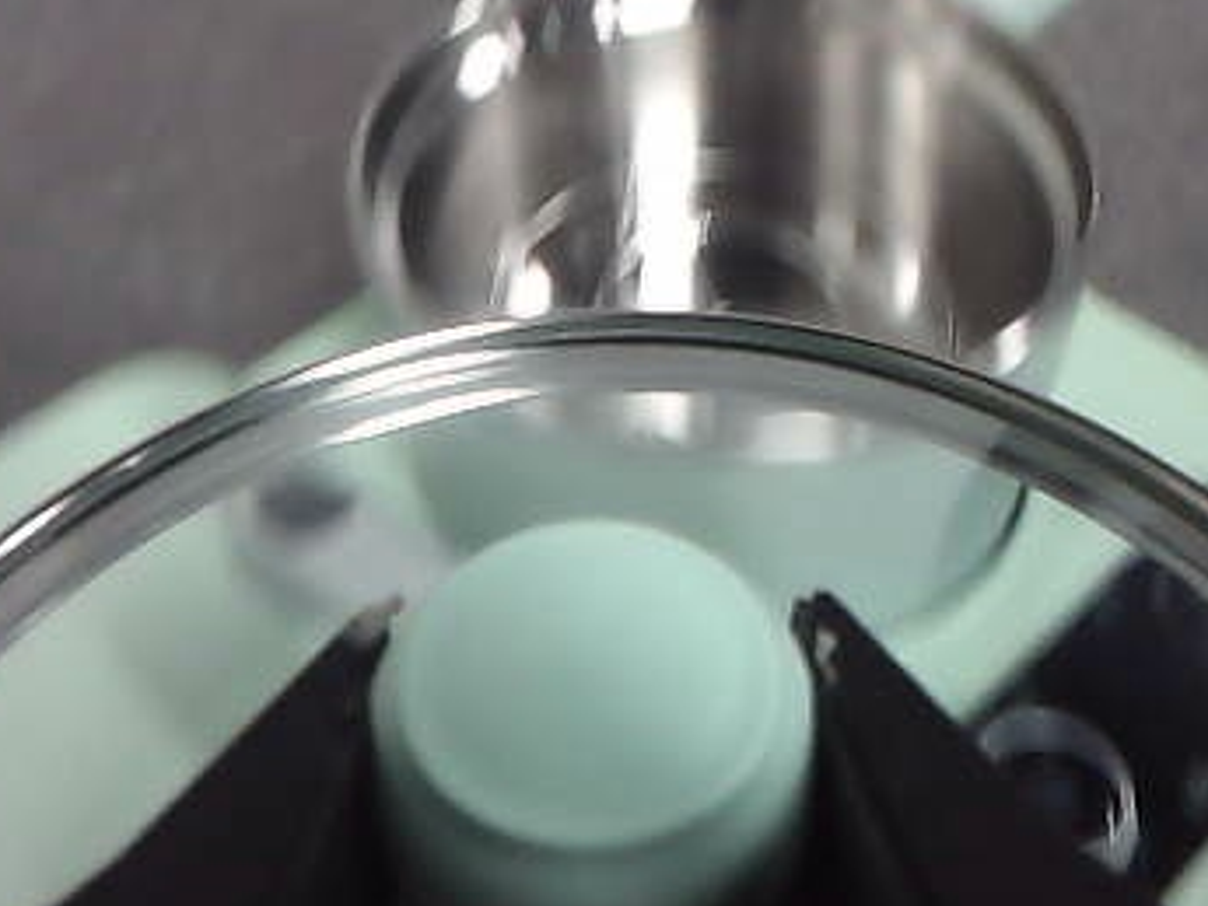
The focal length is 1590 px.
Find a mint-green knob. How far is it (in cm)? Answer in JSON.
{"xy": [593, 729], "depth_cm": 9.4}
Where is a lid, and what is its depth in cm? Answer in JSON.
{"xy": [1185, 697], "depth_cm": 33.3}
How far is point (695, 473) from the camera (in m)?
0.305
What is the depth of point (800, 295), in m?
0.401
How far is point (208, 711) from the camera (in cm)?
30.7
